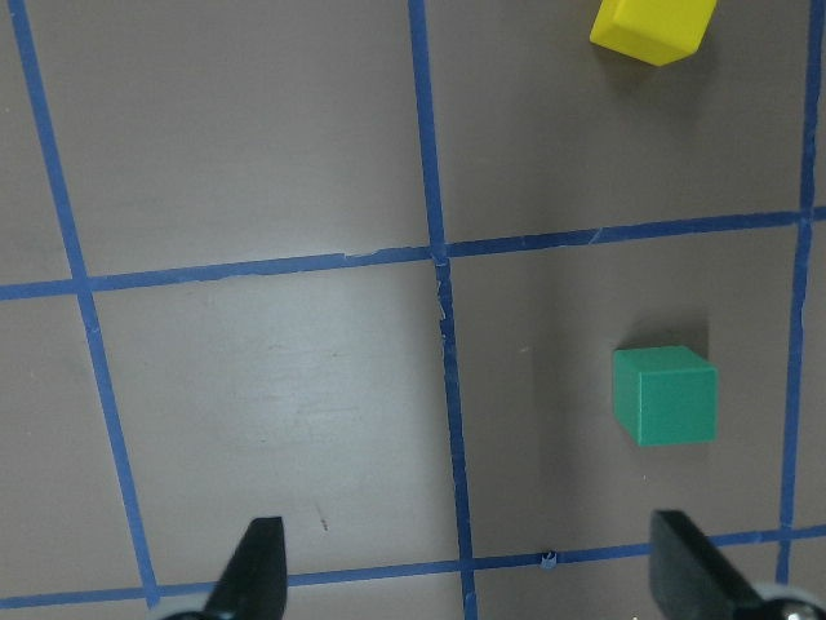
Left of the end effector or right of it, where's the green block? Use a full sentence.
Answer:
The green block lies to the gripper's right.
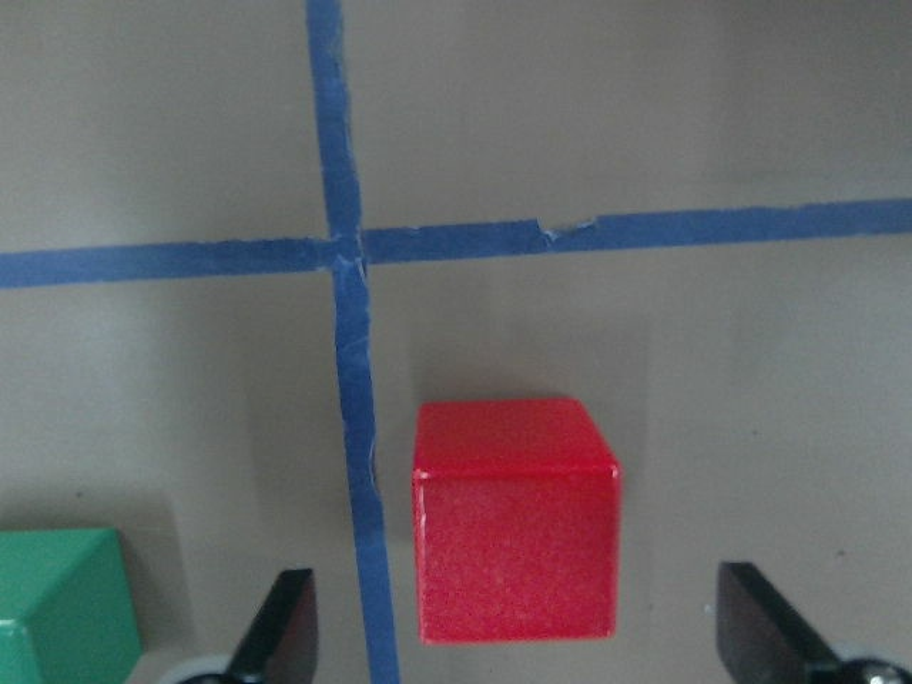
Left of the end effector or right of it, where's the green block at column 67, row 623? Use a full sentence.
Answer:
The green block at column 67, row 623 lies to the gripper's left.
